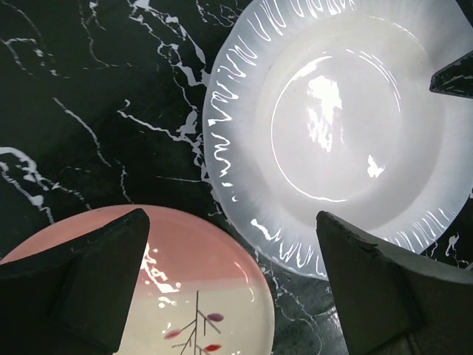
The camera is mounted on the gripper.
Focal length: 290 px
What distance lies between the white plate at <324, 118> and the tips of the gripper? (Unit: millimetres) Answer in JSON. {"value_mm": 109}
